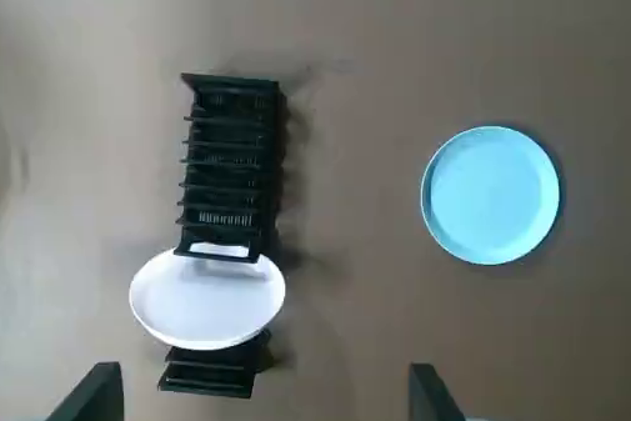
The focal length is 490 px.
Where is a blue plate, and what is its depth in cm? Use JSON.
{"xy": [489, 183], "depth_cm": 65.5}
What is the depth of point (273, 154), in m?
0.65
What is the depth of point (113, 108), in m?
0.67
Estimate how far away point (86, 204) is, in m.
0.67
